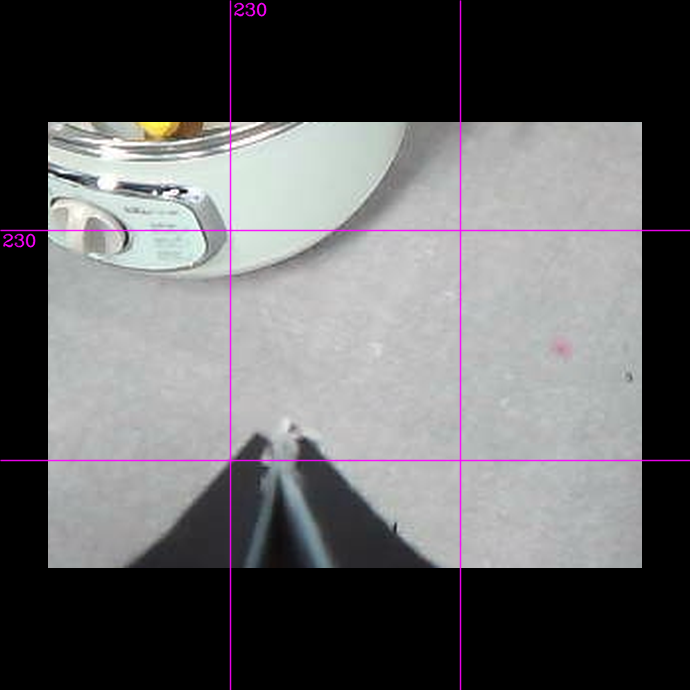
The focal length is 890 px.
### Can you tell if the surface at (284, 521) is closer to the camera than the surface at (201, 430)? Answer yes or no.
Yes.

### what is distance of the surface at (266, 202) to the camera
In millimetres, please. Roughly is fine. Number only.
429

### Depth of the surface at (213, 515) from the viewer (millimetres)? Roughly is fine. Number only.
101

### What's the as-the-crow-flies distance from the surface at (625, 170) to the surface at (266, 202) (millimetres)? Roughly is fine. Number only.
228

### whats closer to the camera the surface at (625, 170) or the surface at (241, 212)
surface at (241, 212)

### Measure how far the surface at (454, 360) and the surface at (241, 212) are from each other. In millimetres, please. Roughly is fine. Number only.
145

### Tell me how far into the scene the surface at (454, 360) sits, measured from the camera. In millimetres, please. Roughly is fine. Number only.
488

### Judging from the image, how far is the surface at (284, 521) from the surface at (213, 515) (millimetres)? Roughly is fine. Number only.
14

